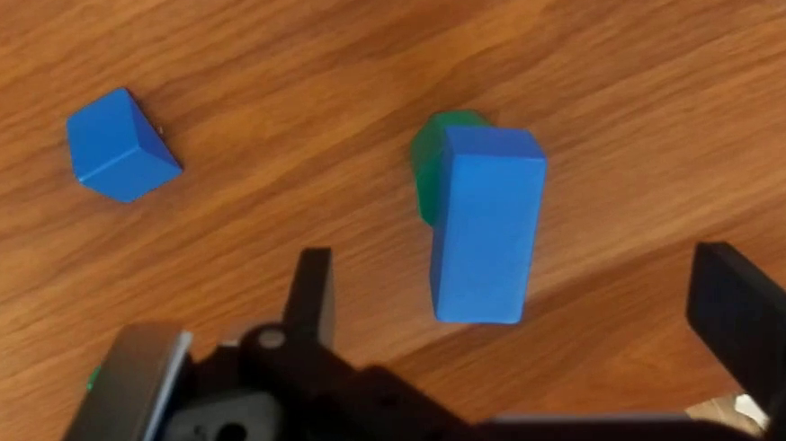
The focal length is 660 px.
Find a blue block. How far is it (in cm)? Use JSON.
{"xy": [493, 178], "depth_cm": 19.9}
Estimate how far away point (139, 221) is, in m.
0.28
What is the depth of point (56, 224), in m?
0.28
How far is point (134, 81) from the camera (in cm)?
25.7
